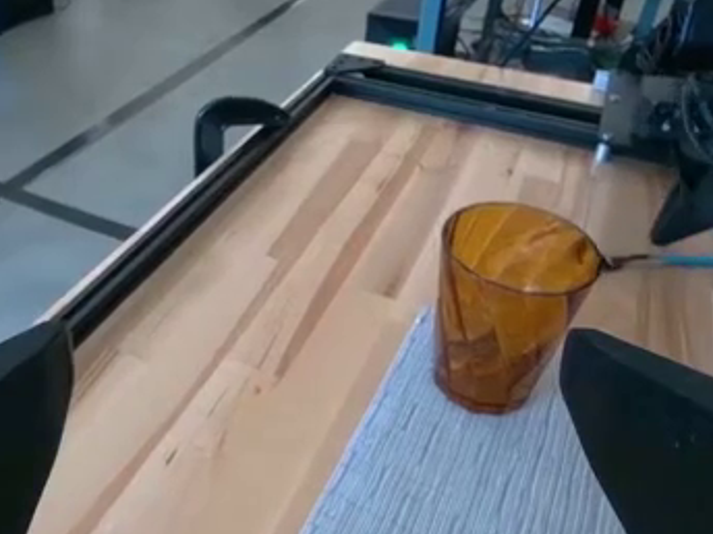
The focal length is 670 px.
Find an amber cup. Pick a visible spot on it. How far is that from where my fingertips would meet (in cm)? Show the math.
Where the fingertips would meet: pixel (332, 363), depth ~ 11.0 cm
Amber cup: pixel (521, 259), depth ~ 44.2 cm
Forward = object depth - fingertip depth = 44.2 - 11.0 = 33.2 cm
Right of the fingertips ~ 15.5 cm
Down from the fingertips ~ -1.0 cm
Straight-line distance = sqrt(forward**2 + right**2 + down**2) = sqrt(33.2**2 + 15.5**2 + (-1.0)**2) = 36.7 cm
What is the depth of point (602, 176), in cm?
69.3
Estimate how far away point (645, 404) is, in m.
0.087
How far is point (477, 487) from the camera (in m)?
0.401
